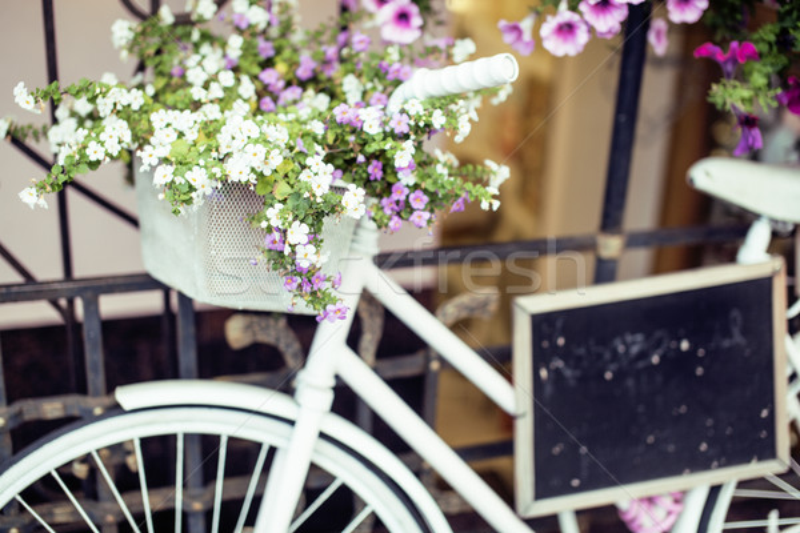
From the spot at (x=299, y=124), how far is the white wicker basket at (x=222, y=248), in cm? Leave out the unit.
19.3
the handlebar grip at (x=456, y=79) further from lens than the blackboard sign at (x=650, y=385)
No.
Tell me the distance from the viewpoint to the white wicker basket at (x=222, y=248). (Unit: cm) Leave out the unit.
149.4
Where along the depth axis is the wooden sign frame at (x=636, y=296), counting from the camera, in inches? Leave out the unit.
71.8
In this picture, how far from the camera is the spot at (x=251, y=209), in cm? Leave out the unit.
148.5
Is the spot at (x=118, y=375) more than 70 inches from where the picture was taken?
Yes.
